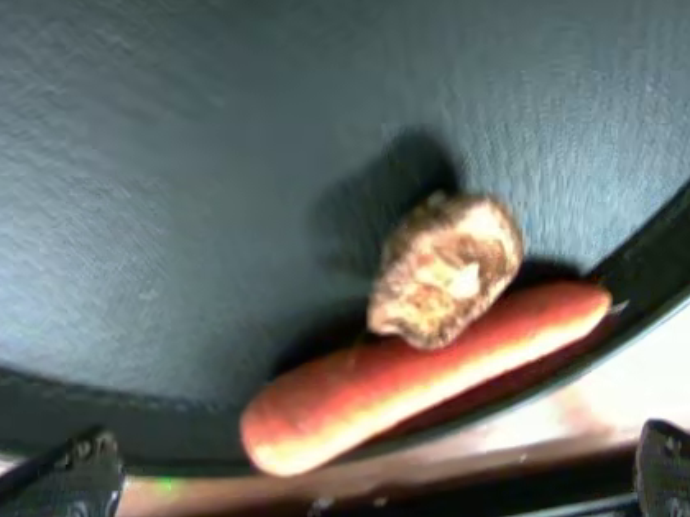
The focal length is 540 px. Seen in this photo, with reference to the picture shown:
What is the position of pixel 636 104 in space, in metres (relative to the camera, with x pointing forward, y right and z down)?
(0.151, 0.086, -0.046)

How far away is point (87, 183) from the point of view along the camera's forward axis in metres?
0.152

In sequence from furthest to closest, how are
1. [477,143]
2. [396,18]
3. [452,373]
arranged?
[452,373], [477,143], [396,18]

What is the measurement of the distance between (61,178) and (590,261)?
0.552 ft

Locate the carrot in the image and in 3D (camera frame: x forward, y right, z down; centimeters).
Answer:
(421,375), at (17.5, 2.6, 3.9)

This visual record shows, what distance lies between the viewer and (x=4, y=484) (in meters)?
0.073

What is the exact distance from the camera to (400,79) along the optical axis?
0.142 metres

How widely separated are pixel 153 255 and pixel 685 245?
6.82 inches

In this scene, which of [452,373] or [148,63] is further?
[452,373]

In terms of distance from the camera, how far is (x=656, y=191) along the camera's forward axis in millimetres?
168

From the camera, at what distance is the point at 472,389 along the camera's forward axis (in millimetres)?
192

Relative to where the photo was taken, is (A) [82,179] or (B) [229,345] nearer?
(A) [82,179]

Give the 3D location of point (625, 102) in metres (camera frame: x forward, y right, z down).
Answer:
(0.150, 0.082, -0.046)

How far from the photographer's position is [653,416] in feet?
0.777

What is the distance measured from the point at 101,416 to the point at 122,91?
0.117 metres

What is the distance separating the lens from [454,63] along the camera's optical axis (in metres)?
0.141

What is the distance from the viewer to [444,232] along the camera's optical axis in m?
0.150

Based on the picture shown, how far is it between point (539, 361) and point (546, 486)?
0.331 ft
